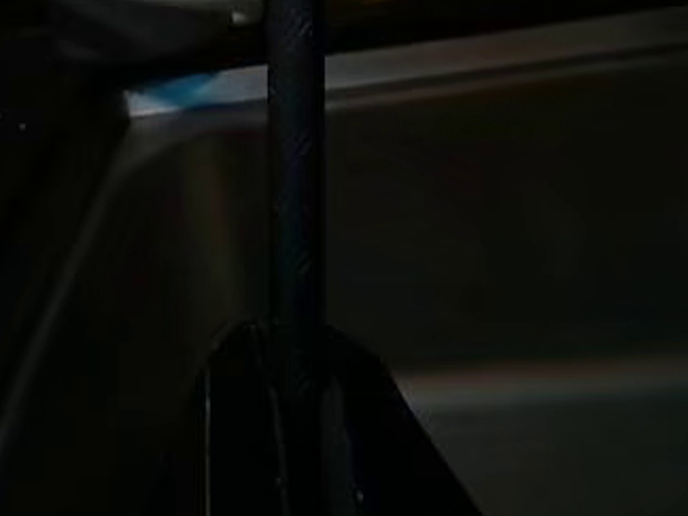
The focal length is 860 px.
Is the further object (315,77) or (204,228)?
(204,228)

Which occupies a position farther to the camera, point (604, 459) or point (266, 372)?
point (604, 459)

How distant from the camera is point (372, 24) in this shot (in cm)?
45.4

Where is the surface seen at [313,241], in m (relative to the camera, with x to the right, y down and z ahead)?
(-0.003, -0.002, 0.088)

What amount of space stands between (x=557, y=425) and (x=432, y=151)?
16.8 centimetres

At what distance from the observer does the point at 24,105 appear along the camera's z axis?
395 millimetres

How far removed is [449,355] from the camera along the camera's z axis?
504 millimetres

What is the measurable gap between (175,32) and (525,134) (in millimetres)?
185

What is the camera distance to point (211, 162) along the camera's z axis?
42.2 cm

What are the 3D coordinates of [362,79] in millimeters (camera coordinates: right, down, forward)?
(8, -93, 447)

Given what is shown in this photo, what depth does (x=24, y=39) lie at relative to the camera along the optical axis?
497 millimetres

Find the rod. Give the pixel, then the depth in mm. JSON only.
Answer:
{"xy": [291, 49], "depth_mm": 83}

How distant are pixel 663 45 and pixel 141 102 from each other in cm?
26.4

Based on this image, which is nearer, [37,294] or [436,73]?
[37,294]

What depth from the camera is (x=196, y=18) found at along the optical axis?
0.420 meters

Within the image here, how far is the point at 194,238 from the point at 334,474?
34.8cm

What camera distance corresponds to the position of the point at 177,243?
0.407 metres

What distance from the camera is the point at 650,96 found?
448 millimetres
